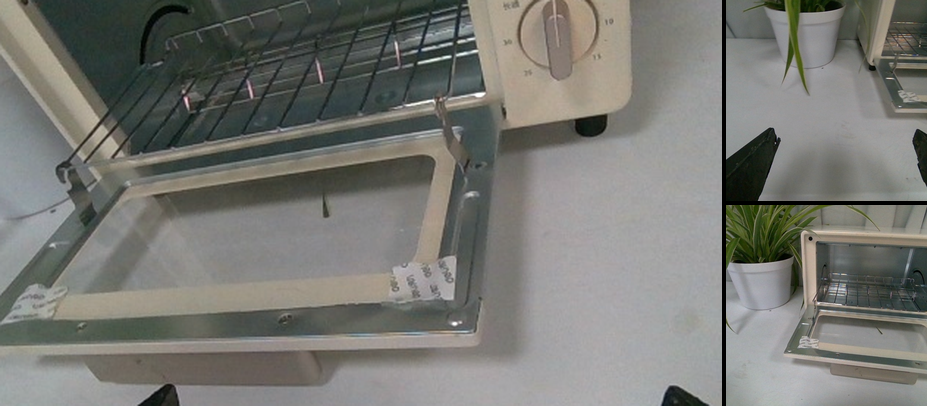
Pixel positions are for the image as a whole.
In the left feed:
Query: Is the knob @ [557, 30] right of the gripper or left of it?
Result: To line up with the knob @ [557, 30], the gripper must shift right.
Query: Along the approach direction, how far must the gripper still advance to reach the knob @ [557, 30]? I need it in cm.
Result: In the gripper's forward direction, the gap from the tips to the knob @ [557, 30] measures 21.0 centimetres.
